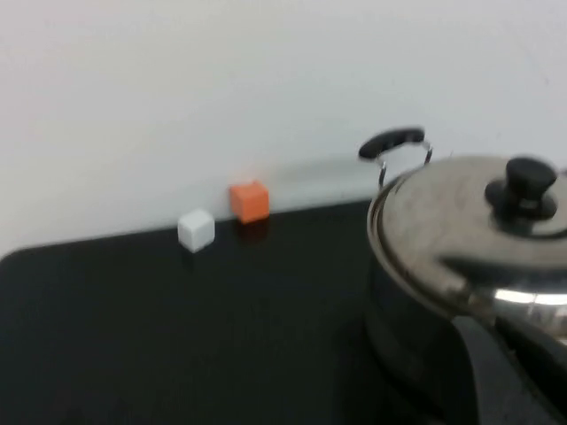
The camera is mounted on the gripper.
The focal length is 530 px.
1. is the point at x=99, y=346 further away than 0.8 meters from cam
No.
2. camera to the point at x=192, y=354 distance pls
(Unit: metres)
About 0.473 meters.
3. Can you see whether the point at x=21, y=23 or the point at x=442, y=109 is farther from the camera?
The point at x=442, y=109.
4. Work out how far the point at x=112, y=189 is from the camera's viewpoint. (Unit: metres)
About 0.598 meters.
5. How far does the point at x=95, y=198 lie from the point of view of this shot? (Unit: metres)
About 0.597 meters.
6. Let me know the depth of the point at x=462, y=75. (Unit: metres)
About 0.678 meters.
7. how far the point at x=95, y=198 from the point at x=462, y=75
(Unit: metres)
About 0.470 meters.
8. Please compute the straight-line distance between the point at x=21, y=23 and the point at x=192, y=354. (Unit: metres)
About 0.328 meters.
